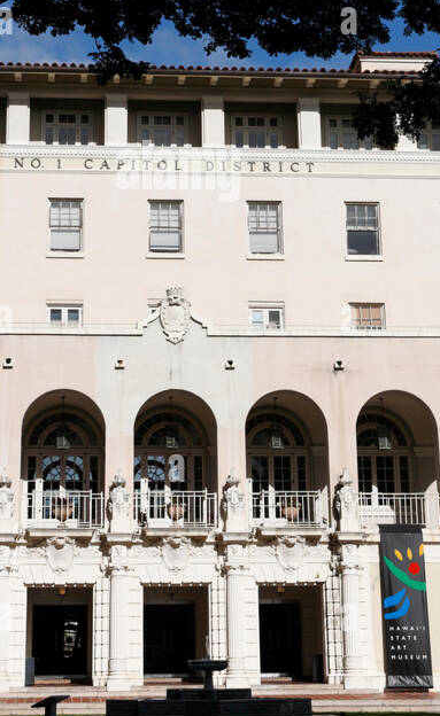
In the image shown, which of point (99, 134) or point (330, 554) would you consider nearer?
point (330, 554)

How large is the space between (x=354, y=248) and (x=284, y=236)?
2484mm

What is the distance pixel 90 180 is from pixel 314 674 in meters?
17.5

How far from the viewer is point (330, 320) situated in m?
43.0

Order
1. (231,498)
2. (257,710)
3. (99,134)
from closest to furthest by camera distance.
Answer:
1. (257,710)
2. (231,498)
3. (99,134)

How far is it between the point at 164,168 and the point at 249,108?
14.1 feet

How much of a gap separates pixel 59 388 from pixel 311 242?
34.6 feet

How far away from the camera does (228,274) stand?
42911 millimetres

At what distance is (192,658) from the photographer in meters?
41.1

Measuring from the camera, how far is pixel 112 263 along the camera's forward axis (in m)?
42.6

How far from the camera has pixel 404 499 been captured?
41929 millimetres

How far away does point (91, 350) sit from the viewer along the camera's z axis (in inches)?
1516

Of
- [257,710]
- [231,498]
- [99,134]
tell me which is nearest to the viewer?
[257,710]

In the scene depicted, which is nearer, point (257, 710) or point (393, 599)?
point (257, 710)

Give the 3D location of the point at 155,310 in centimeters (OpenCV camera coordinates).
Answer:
(-198, -147, 3895)

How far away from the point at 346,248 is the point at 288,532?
1081 cm

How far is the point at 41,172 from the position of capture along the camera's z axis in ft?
141

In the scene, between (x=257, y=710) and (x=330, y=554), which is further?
(x=330, y=554)

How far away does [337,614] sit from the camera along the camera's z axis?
37.7 meters

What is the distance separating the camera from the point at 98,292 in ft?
139

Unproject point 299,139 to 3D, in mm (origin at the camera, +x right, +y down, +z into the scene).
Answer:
(2814, -7734, 44491)

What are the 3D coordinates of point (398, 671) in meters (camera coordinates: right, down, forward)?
(4.99, 8.76, 37.00)

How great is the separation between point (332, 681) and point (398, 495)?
6000 mm
